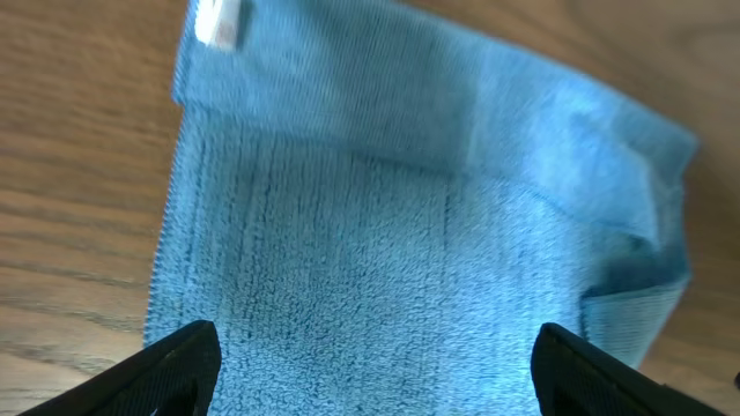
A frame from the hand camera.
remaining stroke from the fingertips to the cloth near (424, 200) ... 108 mm
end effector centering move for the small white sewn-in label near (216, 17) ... left by 70 mm, up by 76 mm
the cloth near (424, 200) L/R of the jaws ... right
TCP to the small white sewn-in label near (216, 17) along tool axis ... 117 mm
